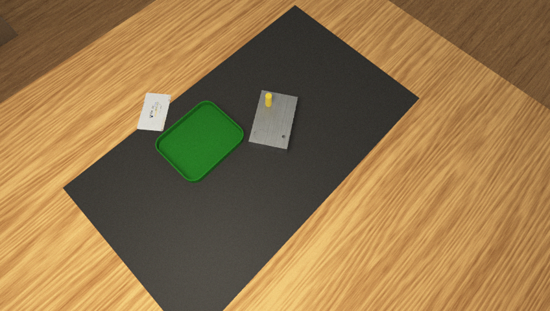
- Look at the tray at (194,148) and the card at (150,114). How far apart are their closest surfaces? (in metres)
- around 0.014 m
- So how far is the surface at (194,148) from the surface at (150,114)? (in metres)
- around 0.124 m
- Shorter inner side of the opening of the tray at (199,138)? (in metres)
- around 0.118 m
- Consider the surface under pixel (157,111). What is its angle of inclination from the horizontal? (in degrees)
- around 0°
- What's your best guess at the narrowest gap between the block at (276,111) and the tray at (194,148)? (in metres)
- around 0.014 m
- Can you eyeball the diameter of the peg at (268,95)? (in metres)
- around 0.013 m
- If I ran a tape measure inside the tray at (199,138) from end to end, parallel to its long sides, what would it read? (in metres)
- around 0.142 m
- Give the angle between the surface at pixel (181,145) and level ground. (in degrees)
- around 0°
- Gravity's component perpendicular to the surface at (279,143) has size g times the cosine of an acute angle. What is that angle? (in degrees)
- around 1°
